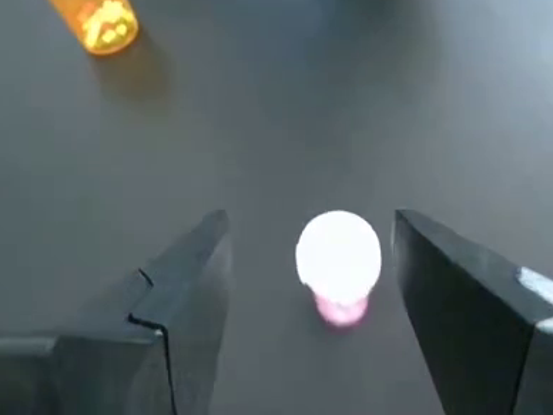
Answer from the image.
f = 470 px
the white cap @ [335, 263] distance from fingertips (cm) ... 4.1
